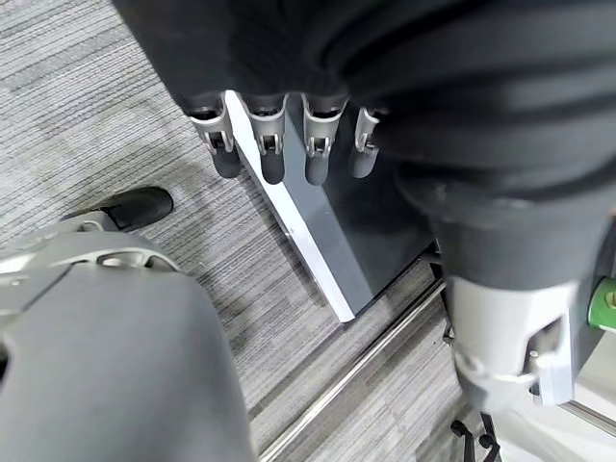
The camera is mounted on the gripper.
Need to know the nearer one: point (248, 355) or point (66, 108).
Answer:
point (66, 108)
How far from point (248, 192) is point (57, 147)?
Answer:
0.326 m
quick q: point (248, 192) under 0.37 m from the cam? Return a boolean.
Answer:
false
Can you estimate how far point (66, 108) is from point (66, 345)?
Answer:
0.536 m
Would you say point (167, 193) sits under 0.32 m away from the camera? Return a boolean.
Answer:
false
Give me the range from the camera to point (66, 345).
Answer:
0.136 m
